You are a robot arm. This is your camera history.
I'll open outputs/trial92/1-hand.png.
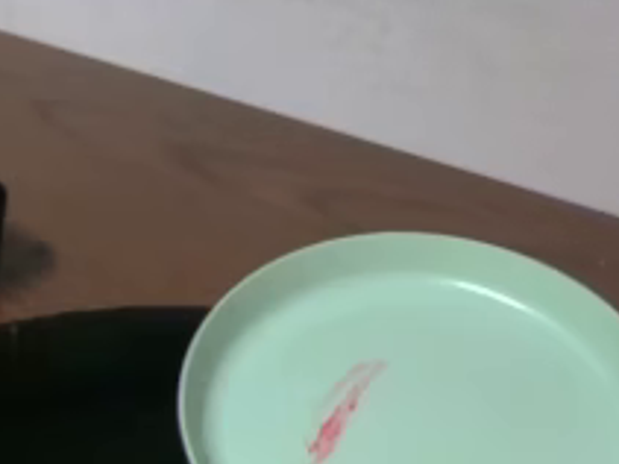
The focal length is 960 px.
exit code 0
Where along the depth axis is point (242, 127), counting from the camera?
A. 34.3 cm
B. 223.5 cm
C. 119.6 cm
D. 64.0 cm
D. 64.0 cm
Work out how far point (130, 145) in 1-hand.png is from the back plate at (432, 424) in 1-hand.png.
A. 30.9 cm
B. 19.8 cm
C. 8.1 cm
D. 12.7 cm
A. 30.9 cm
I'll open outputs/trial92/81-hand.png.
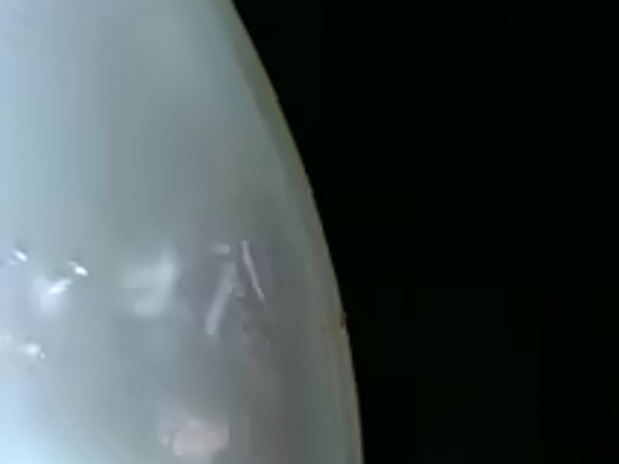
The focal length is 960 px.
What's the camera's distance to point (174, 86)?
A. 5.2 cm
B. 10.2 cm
B. 10.2 cm
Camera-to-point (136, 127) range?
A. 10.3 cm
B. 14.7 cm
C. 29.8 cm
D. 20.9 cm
A. 10.3 cm
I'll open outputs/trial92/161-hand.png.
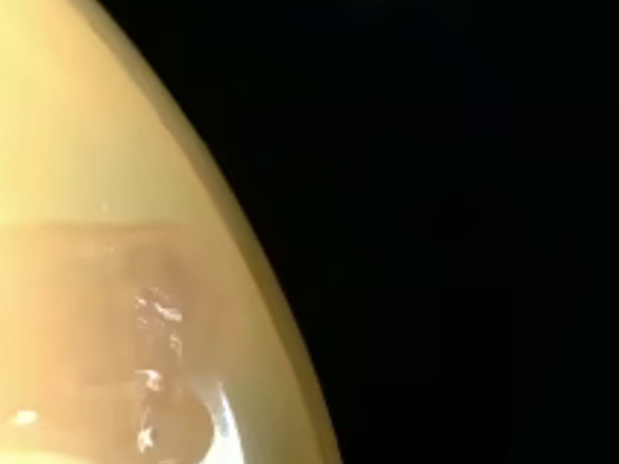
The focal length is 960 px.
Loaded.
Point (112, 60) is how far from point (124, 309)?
2.6 cm
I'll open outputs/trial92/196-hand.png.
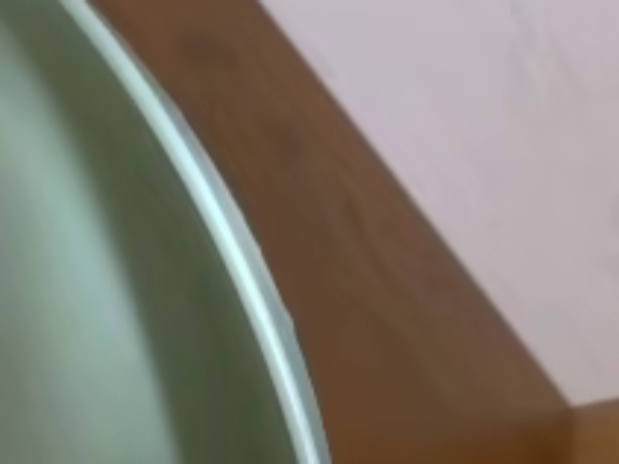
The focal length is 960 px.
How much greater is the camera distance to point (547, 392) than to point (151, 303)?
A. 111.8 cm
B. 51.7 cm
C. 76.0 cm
C. 76.0 cm
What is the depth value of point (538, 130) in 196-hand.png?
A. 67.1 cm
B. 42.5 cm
A. 67.1 cm
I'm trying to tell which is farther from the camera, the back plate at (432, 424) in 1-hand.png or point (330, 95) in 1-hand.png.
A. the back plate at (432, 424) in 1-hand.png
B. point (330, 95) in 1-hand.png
B. point (330, 95) in 1-hand.png
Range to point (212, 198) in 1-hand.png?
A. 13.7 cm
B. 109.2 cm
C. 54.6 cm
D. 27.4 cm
C. 54.6 cm
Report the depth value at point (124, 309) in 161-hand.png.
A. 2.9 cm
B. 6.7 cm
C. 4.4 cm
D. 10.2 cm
D. 10.2 cm
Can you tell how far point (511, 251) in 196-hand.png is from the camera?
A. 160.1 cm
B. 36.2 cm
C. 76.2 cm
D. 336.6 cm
C. 76.2 cm
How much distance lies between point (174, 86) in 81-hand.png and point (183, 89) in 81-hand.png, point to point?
0.1 cm
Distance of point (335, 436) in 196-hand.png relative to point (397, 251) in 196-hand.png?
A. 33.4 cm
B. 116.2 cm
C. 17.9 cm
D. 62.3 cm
C. 17.9 cm
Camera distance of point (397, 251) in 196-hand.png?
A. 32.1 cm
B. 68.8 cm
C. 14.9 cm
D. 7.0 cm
B. 68.8 cm
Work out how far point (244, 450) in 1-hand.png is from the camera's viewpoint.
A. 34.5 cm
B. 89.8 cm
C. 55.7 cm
A. 34.5 cm
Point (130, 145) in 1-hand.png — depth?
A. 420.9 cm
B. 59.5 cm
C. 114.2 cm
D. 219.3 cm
B. 59.5 cm
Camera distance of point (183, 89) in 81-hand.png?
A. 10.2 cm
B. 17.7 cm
A. 10.2 cm
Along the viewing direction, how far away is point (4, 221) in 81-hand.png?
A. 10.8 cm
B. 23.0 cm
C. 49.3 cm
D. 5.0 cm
A. 10.8 cm
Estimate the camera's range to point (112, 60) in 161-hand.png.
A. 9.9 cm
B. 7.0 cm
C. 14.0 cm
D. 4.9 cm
A. 9.9 cm
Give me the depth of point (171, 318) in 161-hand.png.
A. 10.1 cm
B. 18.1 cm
A. 10.1 cm
